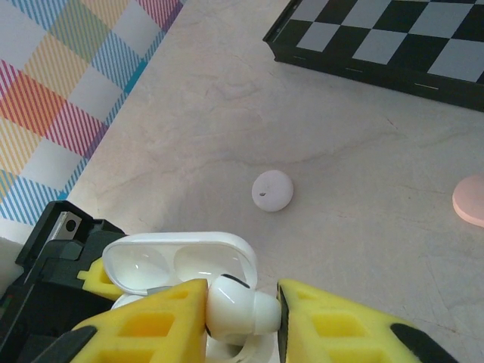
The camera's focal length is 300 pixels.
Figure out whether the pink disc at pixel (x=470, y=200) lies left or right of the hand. right
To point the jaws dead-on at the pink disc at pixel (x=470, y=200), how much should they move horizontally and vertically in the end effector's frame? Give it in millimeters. 183 millimeters right / 44 millimeters down
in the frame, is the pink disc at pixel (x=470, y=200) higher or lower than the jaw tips higher
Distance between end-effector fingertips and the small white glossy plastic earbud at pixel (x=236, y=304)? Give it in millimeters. around 13 millimeters
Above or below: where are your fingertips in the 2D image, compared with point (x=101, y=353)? above
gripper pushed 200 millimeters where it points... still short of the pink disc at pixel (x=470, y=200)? no
